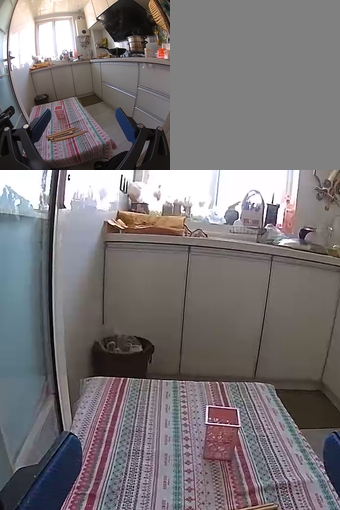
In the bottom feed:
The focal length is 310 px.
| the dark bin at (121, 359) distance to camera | 130.8 centimetres. |
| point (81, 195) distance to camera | 97.1 centimetres. |
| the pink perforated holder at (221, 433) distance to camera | 63.1 centimetres. |
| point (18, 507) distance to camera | 7.1 centimetres. |
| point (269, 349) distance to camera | 156.3 centimetres. |
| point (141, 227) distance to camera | 137.6 centimetres. |
